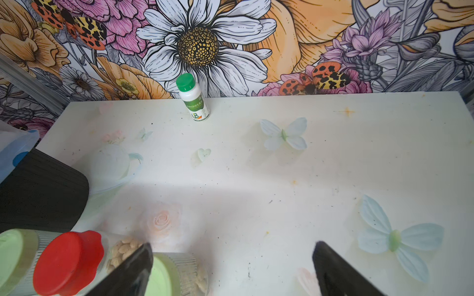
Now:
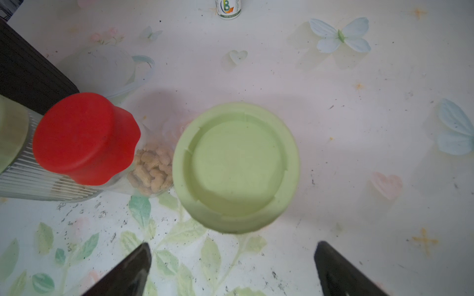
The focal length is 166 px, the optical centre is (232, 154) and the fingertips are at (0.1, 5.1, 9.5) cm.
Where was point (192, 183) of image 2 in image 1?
out of view
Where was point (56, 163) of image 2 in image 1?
[44, 289]
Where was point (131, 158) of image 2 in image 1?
[94, 274]
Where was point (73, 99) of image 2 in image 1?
[61, 239]
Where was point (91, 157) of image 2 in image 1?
[63, 285]
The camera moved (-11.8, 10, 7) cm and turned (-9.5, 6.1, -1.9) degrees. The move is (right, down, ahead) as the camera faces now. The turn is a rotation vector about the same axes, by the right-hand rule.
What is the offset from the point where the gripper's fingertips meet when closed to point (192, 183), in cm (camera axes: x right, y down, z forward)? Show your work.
Same point in image 1: out of view, so can't triangulate
Depth ≈ 10.4 cm
Right of the camera = (x − centre x) × depth ÷ focal length = (192 − 232) × 10.4 ÷ 166 = -2.5 cm
Down from the camera = (y − centre y) × depth ÷ focal length = (183 − 154) × 10.4 ÷ 166 = 1.8 cm
Offset = (right, down, depth) − fingertips = (-2.5, 1.8, 10.4) − (0.1, 5.1, 9.5) = (-2.6, -3.3, 0.9) cm
Would the fingertips close on that exact spot? no
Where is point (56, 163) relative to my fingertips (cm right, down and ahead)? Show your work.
Same point in image 1: (44, 289)
Lens distortion: small, but non-square pixels can throw off triangulation
Depth ≈ 11.9 cm
Right of the camera = (x − centre x) × depth ÷ focal length = (56 − 232) × 11.9 ÷ 166 = -12.6 cm
Down from the camera = (y − centre y) × depth ÷ focal length = (163 − 154) × 11.9 ÷ 166 = 0.6 cm
Offset = (right, down, depth) − fingertips = (-12.6, 0.6, 11.9) − (0.1, 5.1, 9.5) = (-12.7, -4.5, 2.4) cm
Would the fingertips close on that exact spot? no
